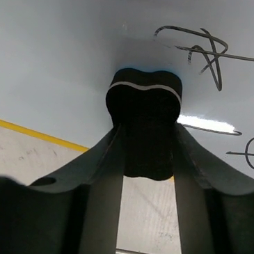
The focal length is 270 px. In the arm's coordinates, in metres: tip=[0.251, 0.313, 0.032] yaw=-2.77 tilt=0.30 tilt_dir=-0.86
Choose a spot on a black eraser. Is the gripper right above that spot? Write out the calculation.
Black eraser: at (144, 103)
Going straight down, the gripper lands at: (147, 128)
Offset right in the image ≈ -0.003 m
Offset up in the image ≈ 0.013 m
Image right, in the arm's axes = (cos(yaw), sin(yaw)) = (cos(-2.77), sin(-2.77)) = (-0.932, -0.363)
Image up, in the arm's axes = (-sin(yaw), cos(yaw)) = (0.363, -0.932)
Move = offset right × image right + offset up × image up = -0.003 × (-0.932, -0.363) + 0.013 × (0.363, -0.932) = (0.008, -0.011) m
Goal = tip + move = (0.251, 0.313) + (0.008, -0.011) = (0.259, 0.302) m
Length of the move = √(0.008² + (-0.011)²) = 0.014 m
Lined up (within 0.02 m)? 0.014 < 0.02, so yes
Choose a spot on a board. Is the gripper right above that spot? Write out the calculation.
Board: at (53, 12)
Going straight down, the gripper lands at: (147, 128)
Offset right in the image ≈ -0.050 m
Offset up in the image ≈ 0.055 m
Image right, in the arm's axes = (cos(yaw), sin(yaw)) = (cos(-2.77), sin(-2.77)) = (-0.932, -0.363)
Image up, in the arm's axes = (-sin(yaw), cos(yaw)) = (0.363, -0.932)
Move = offset right × image right + offset up × image up = -0.050 × (-0.932, -0.363) + 0.055 × (0.363, -0.932) = (0.067, -0.033) m
Goal = tip + move = (0.251, 0.313) + (0.067, -0.033) = (0.318, 0.280) m
Length of the move = √(0.067² + (-0.033)²) = 0.075 m
Lined up (within 0.02 m)? 0.075 ≥ 0.02, so no
